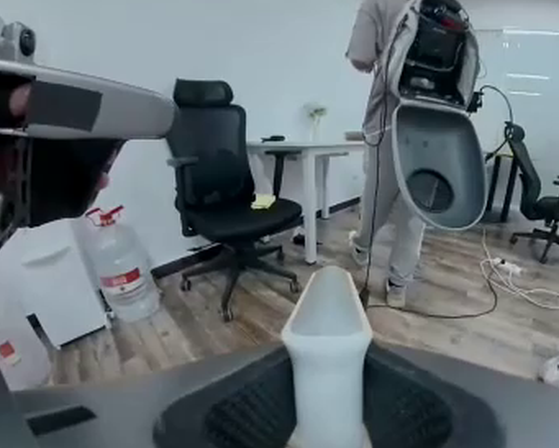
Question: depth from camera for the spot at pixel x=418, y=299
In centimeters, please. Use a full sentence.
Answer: The spot at pixel x=418, y=299 has a depth from the camera of 109.9 cm.

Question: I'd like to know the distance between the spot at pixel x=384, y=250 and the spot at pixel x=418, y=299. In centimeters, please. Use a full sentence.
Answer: The Euclidean distance from the spot at pixel x=384, y=250 to the spot at pixel x=418, y=299 measures 58.8 cm.

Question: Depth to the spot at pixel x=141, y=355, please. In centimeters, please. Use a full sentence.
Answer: Along the camera's viewing axis, the spot at pixel x=141, y=355 is 94.2 cm out.

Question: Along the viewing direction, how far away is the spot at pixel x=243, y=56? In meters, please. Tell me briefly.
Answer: The spot at pixel x=243, y=56 sits 1.464 m from the camera.

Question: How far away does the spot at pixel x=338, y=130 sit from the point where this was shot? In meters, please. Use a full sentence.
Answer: The estimated depth of the spot at pixel x=338, y=130 from the camera is 2.215 m.

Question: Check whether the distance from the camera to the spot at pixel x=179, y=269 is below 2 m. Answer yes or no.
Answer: yes

